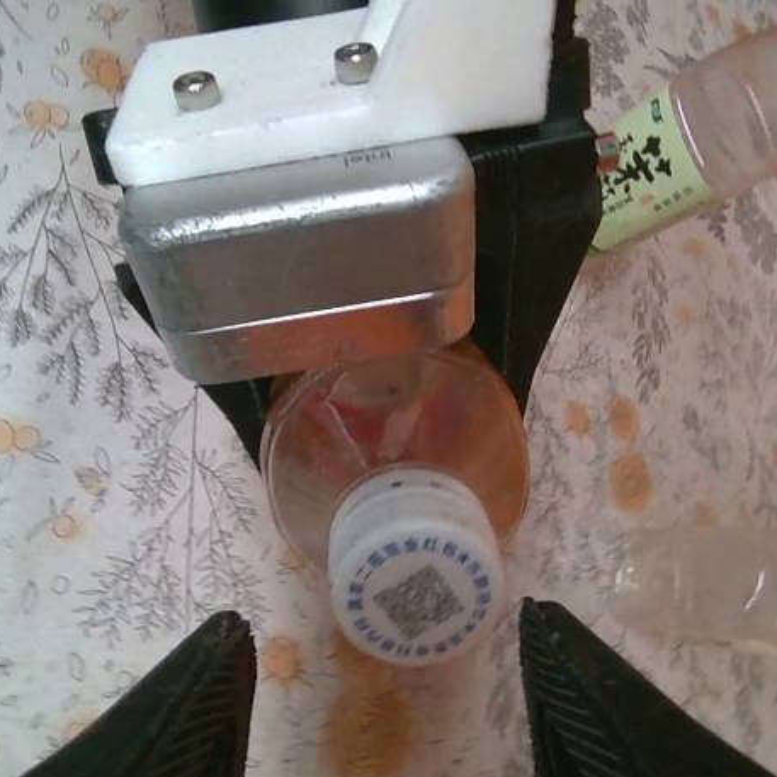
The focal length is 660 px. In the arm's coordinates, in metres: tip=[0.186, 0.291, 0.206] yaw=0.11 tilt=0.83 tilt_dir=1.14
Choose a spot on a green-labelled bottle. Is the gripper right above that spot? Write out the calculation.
Green-labelled bottle: pixel (730, 118)
Where the gripper would land: (345, 628)
Offset right in the image ≈ 0.204 m
Offset up in the image ≈ 0.194 m
Image right, in the arm's axes = (cos(yaw), sin(yaw)) = (cos(0.11), sin(0.11)) = (0.994, 0.110)
Image up, in the arm's axes = (-sin(yaw), cos(yaw)) = (-0.110, 0.994)
Move = offset right · image right + offset up · image up = 0.204 · (0.994, 0.110) + 0.194 · (-0.110, 0.994) = (0.181, 0.215) m
Goal = tip + move = (0.186, 0.291) + (0.181, 0.215) = (0.367, 0.506) m
Distance to move = √(0.181² + 0.215²) = 0.281 m
Lined up (within 0.02 m)? 0.281 ≥ 0.02, so no
